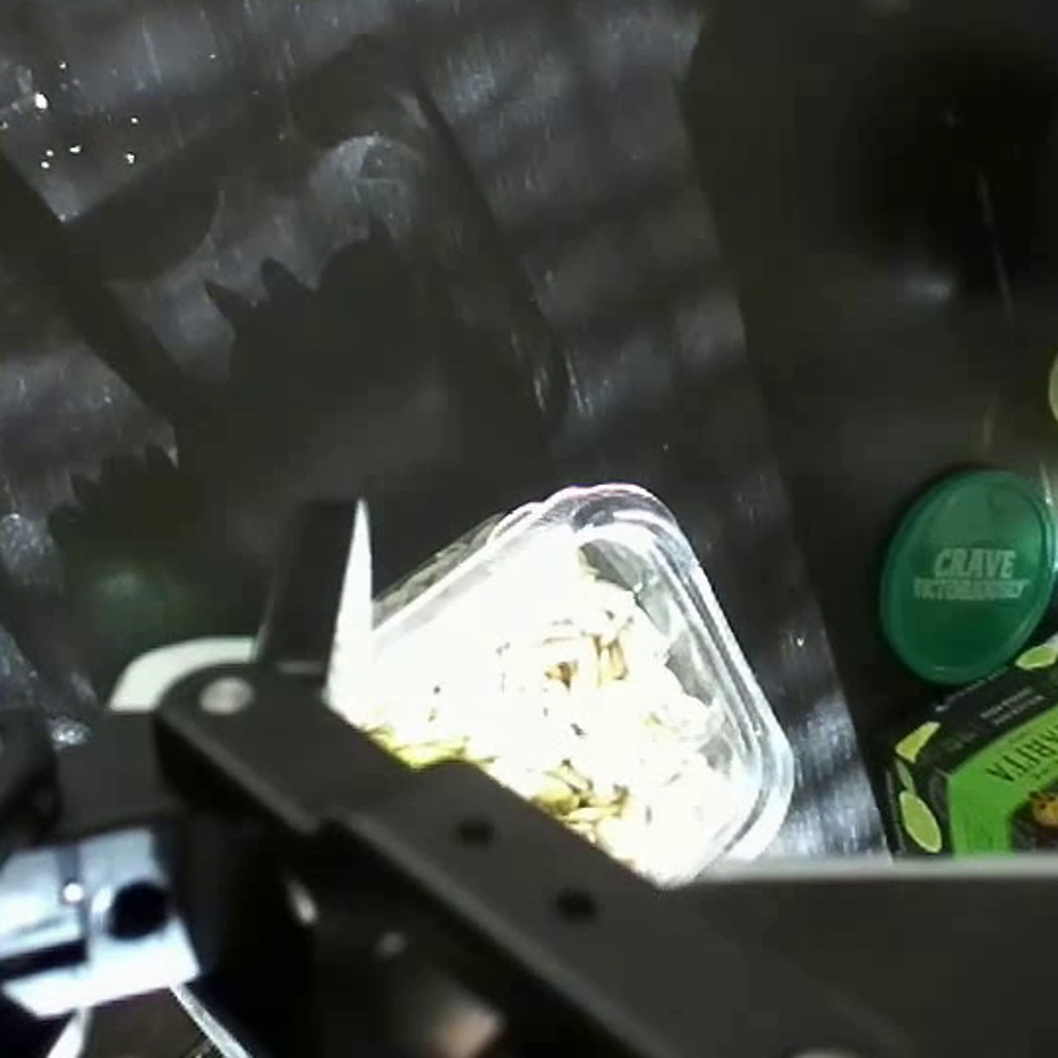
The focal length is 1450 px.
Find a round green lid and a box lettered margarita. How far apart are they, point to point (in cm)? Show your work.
Round green lid: pixel (968, 609), depth ≈ 55.7 cm
Box lettered margarita: pixel (1021, 757), depth ≈ 52.4 cm
Offset in the image plane ≈ 4.9 cm
Depth offset = 55.7 - 52.4 = 3.3 cm
Total distance = √(offset in the image plane² + depth offset²) = √(4.9² + 3.3²) = 5.9 cm
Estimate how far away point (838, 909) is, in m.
0.093
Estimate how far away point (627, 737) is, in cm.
43.8
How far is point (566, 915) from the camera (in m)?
0.084
